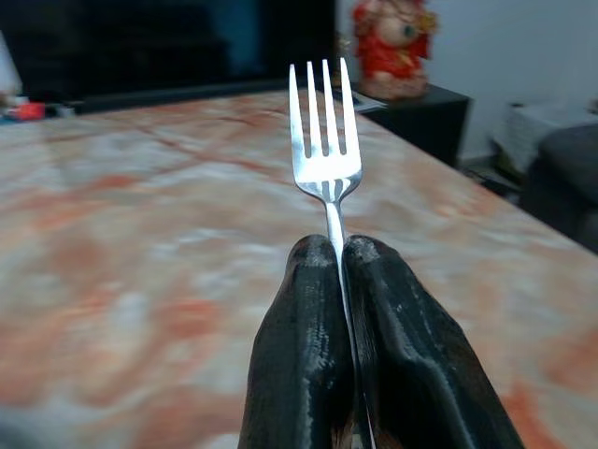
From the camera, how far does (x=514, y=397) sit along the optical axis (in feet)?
0.735

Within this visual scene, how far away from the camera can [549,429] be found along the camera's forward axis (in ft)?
0.682

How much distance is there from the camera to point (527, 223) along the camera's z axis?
15.14 inches

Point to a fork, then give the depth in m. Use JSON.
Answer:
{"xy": [327, 169], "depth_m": 0.127}

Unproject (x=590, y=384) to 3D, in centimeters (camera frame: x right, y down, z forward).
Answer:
(18.0, 10.2, 23.0)

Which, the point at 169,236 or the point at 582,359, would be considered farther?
the point at 169,236

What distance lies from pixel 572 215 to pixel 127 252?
108.3 centimetres

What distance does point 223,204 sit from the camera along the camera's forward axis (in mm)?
431

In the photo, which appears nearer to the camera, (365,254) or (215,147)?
(365,254)

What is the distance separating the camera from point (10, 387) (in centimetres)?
23.9

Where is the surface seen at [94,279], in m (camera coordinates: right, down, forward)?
(-0.178, 0.052, 0.326)

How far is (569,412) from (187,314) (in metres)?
0.256

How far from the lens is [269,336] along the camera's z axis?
6.7 cm

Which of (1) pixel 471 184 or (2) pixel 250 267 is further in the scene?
(1) pixel 471 184

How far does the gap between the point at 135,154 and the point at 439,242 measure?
1.493 ft

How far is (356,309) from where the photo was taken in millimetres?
79

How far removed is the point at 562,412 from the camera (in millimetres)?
216

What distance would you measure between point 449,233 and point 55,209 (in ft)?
1.445
